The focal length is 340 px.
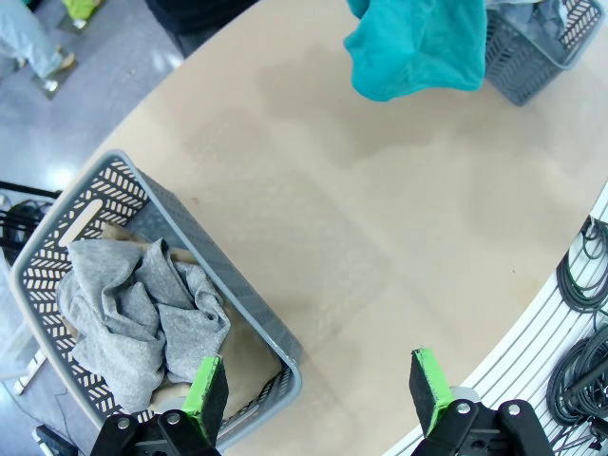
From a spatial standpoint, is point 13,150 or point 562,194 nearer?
point 562,194

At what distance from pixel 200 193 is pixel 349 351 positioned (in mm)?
269

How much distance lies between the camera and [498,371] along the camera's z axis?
492 mm

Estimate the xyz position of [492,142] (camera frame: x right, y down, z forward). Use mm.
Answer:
(252, -117, 403)

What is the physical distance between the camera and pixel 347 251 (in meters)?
0.404

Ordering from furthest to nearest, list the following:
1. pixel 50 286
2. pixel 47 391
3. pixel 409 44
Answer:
pixel 47 391, pixel 50 286, pixel 409 44

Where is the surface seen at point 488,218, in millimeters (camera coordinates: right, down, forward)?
(233, -16, 392)

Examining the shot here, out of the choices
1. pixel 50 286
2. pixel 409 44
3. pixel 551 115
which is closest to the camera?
pixel 409 44

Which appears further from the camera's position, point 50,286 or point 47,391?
point 47,391

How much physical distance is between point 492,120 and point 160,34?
1689 millimetres

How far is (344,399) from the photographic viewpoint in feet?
1.256

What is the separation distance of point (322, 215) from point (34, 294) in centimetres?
37.6

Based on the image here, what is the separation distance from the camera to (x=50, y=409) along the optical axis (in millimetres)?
1280

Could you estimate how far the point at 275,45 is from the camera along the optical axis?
448 millimetres

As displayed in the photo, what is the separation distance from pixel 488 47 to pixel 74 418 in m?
2.027

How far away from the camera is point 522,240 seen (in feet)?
1.260

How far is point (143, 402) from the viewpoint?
275 mm

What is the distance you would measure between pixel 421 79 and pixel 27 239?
191.5 cm

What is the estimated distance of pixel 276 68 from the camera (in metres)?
0.443

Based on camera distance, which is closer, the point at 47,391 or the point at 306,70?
the point at 306,70

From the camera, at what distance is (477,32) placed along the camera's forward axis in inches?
8.25

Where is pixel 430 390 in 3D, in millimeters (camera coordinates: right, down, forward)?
(39, 49, 94)

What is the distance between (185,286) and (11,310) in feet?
5.986
